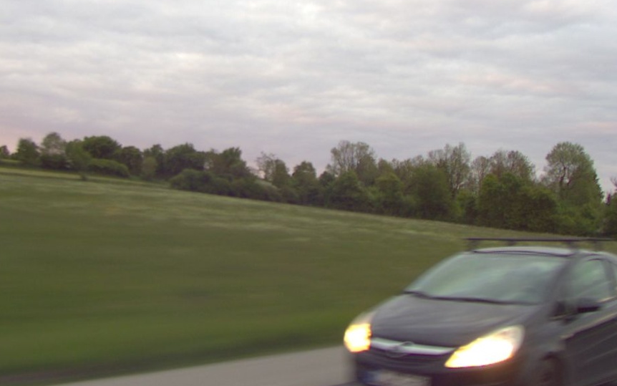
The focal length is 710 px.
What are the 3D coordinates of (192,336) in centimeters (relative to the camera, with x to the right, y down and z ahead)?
(-154, 183, 921)

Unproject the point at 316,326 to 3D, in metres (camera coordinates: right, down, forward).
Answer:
(0.10, 1.93, 10.65)

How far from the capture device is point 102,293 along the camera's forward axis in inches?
619

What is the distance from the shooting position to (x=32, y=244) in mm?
24879

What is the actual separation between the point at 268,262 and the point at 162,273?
6.89 m

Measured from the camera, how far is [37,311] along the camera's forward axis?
13394 mm

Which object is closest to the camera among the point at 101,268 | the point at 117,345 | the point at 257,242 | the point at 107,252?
the point at 117,345

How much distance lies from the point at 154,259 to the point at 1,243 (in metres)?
5.82

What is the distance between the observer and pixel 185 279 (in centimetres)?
1820

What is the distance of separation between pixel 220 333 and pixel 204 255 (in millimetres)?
17778

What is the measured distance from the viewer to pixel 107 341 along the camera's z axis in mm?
8679

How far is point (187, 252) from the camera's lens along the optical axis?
1043 inches

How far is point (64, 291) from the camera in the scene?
15.2 metres

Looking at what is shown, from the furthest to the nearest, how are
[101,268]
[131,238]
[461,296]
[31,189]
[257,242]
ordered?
[31,189], [257,242], [131,238], [101,268], [461,296]

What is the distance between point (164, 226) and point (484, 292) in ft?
120

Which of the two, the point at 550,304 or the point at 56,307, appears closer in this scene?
the point at 550,304

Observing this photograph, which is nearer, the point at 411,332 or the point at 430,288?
the point at 411,332

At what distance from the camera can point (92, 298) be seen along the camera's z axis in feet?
49.1

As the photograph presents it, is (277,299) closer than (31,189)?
Yes

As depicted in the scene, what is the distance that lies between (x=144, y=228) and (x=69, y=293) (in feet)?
78.3

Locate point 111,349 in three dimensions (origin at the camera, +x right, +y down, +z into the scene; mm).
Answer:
(-2331, 1781, 8097)

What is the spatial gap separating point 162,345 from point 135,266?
525 inches

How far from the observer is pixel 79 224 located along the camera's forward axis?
37.4 meters
